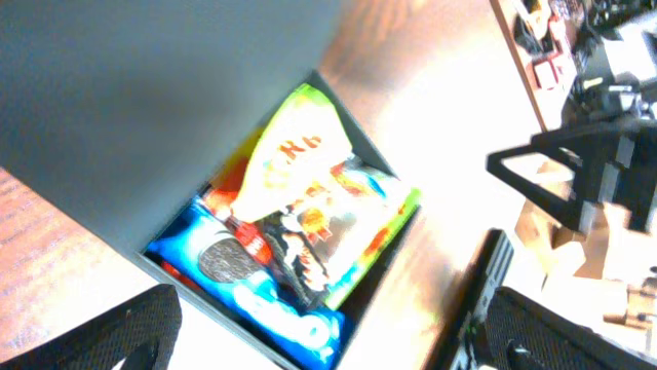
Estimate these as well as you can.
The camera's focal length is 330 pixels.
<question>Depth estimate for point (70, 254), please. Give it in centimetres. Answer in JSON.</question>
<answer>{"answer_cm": 23.1}</answer>
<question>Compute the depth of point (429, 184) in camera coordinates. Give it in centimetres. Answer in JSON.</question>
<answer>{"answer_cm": 49.6}</answer>
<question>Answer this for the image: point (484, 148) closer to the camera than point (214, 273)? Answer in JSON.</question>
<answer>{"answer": false}</answer>
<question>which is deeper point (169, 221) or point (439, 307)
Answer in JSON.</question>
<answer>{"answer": "point (439, 307)"}</answer>
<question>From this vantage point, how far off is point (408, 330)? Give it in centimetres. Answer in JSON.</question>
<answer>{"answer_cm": 44.1}</answer>
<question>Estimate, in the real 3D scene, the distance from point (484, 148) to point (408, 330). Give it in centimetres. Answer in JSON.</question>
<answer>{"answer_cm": 35.7}</answer>
